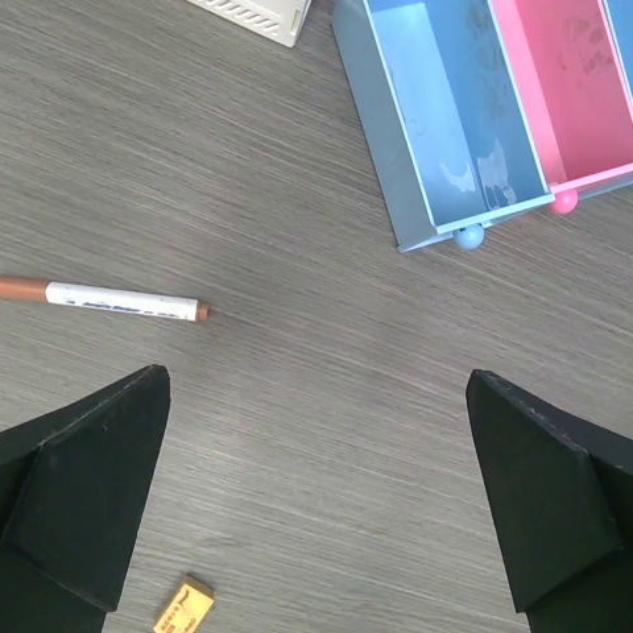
<question>How far must you still advance to be level with the brownish cap? Tell me briefly.</question>
<answer>Close to 11.9 cm.</answer>
<question>How far the fingers are from the tan block? Tell me briefly.</question>
<answer>approx 23.5 cm</answer>
<question>Left or right of the claw is the brownish cap? Tell me briefly.</question>
<answer>left</answer>
